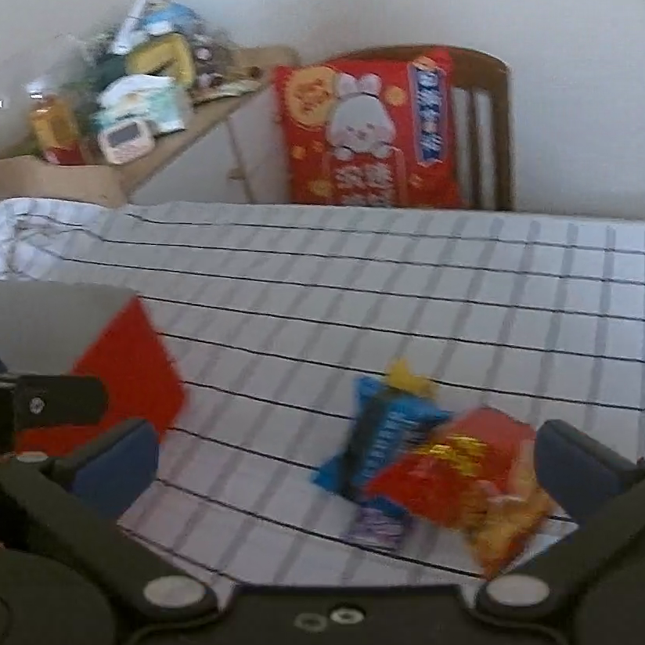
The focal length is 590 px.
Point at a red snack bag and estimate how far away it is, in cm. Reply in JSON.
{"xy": [367, 127], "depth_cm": 108.4}
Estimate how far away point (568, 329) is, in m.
0.434
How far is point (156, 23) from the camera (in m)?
1.080
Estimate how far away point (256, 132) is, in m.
1.089
